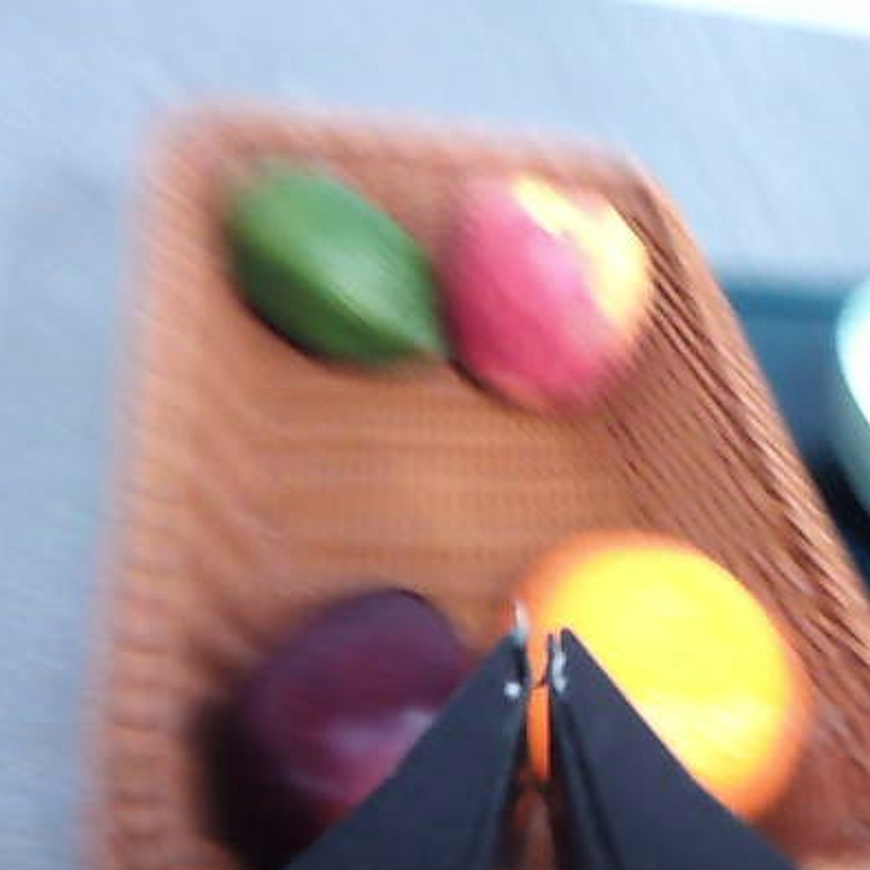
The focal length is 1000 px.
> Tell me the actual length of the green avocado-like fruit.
Roughly 0.088 m at its longest.
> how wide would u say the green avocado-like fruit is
Maybe 0.054 m.
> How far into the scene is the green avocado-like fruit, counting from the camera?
I'd say 0.335 m.
